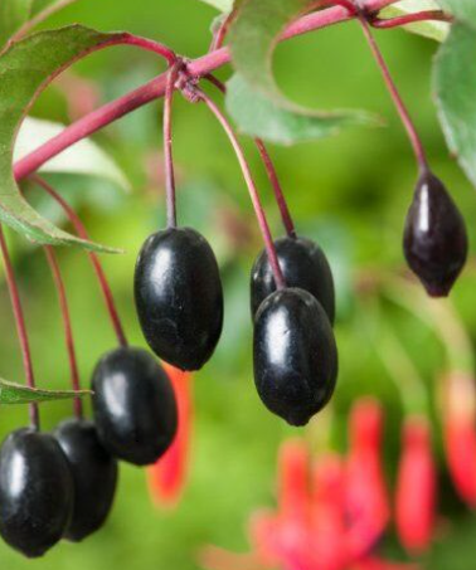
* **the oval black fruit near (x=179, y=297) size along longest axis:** 1.8 centimeters
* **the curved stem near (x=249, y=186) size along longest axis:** 2.8 centimeters
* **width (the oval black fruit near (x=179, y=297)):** 1.1 centimeters
